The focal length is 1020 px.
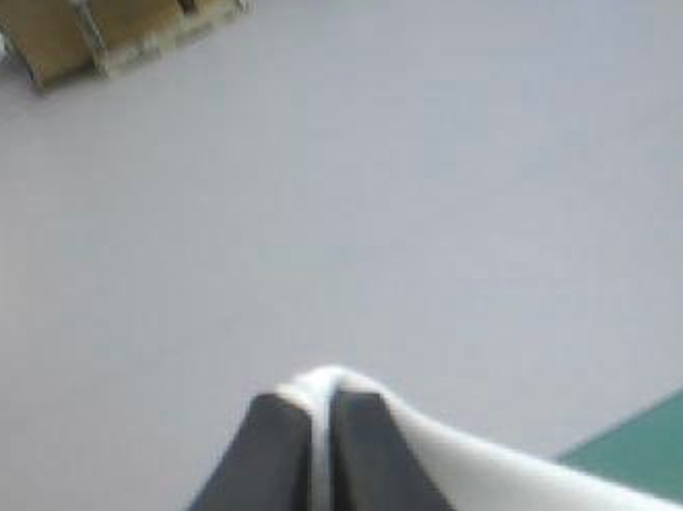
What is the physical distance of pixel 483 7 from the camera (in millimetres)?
3433

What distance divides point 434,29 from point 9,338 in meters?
1.72

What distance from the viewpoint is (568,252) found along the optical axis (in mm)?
2157

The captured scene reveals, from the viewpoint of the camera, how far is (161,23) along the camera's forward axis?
13.167 ft

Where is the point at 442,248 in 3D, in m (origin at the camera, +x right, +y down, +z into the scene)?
(0.228, -0.017, 2.311)

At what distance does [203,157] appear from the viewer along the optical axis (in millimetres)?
3104

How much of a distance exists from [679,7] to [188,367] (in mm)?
1817

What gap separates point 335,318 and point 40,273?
1015 millimetres

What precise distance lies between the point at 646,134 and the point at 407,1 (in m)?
1.48

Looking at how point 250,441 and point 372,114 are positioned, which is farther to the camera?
point 372,114

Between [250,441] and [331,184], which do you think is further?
[331,184]

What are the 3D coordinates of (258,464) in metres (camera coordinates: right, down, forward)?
(-0.008, 0.020, 0.097)

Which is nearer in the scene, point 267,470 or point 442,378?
point 267,470

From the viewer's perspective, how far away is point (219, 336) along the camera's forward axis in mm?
2282

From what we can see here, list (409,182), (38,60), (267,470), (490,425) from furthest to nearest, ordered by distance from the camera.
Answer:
(38,60)
(409,182)
(490,425)
(267,470)

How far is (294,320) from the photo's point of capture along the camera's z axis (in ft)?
7.38

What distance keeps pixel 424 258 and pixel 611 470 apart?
1567mm

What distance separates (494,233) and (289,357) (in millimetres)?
544

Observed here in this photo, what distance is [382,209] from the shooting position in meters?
2.53

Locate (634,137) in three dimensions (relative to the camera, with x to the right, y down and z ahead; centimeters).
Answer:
(70.5, -28.8, 246.9)

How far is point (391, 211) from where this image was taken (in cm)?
250.4

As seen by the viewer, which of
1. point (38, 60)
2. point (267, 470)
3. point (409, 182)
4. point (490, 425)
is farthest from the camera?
point (38, 60)

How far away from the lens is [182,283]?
99.54 inches
